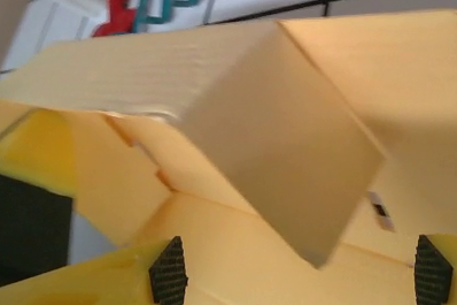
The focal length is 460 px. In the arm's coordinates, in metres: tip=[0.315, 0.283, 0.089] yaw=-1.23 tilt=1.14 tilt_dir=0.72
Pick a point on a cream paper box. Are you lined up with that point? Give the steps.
Cream paper box: pixel (324, 140)
Going straight down, the gripper lands at: (447, 294)
Gap right in the picture ~ 0.004 m
Gap up in the picture ~ 0.028 m
Picture right, in the arm's axes = (cos(yaw), sin(yaw)) = (cos(-1.23), sin(-1.23)) = (0.334, -0.942)
Picture up, in the arm's axes = (-sin(yaw), cos(yaw)) = (0.942, 0.334)
Move = gap right * picture right + gap up * picture up = 0.004 * (0.334, -0.942) + 0.028 * (0.942, 0.334) = (0.028, 0.006) m
New position = tip + move = (0.315, 0.283) + (0.028, 0.006) = (0.343, 0.289) m
Length of the move = sqrt(0.028**2 + 0.006**2) = 0.029 m
Lined up (within 0.02 m)? 0.029 >= 0.02, so no
